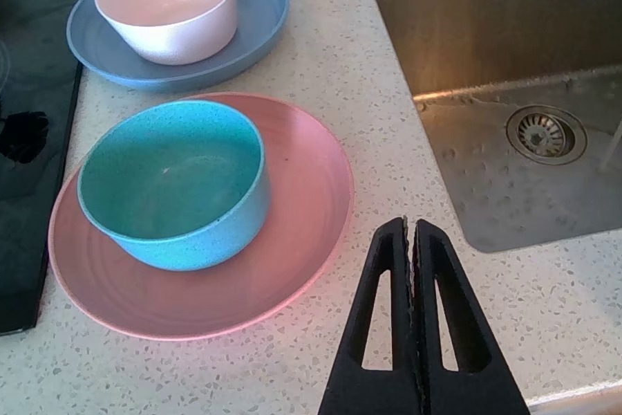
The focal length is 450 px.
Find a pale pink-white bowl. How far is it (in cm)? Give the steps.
Pixel: (177, 32)
Opposite edges: (117, 32), (235, 32)
Apparent span = 235 − 117 = 118 px
Real span ≈ 9.6 cm
Distance = focal length × real span / apparent span = 450 × 9.6 / 118 = 36.6 cm
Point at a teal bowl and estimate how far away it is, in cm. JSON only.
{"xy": [174, 187], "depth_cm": 32.8}
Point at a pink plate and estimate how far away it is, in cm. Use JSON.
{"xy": [153, 303], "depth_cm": 29.3}
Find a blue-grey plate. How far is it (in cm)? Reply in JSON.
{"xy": [100, 49], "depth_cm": 39.6}
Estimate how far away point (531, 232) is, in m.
0.595
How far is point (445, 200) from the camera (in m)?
0.335
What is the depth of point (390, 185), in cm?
34.2
